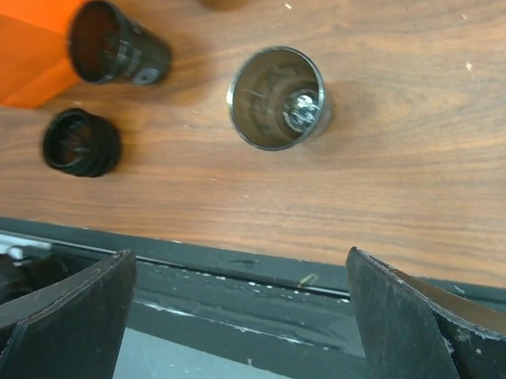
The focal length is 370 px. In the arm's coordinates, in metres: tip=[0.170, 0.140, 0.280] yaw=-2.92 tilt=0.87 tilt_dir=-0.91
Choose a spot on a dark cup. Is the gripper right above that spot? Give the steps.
Dark cup: pixel (110, 47)
Spot straight below the gripper: (358, 203)
Gap right in the picture ≈ -0.287 m
Gap up in the picture ≈ 0.186 m
Picture right, in the arm's axes = (cos(yaw), sin(yaw)) = (cos(-2.92), sin(-2.92)) = (-0.976, -0.220)
Picture up, in the arm's axes = (-sin(yaw), cos(yaw)) = (0.220, -0.976)
Move = gap right * picture right + gap up * picture up = -0.287 * (-0.976, -0.220) + 0.186 * (0.220, -0.976) = (0.321, -0.118) m
Target = tip + move = (0.170, 0.140) + (0.321, -0.118) = (0.491, 0.022) m
Length of the move = sqrt(0.321^2 + (-0.118)^2) = 0.342 m
Lined up (within 0.02 m)? 0.342 >= 0.02, so no
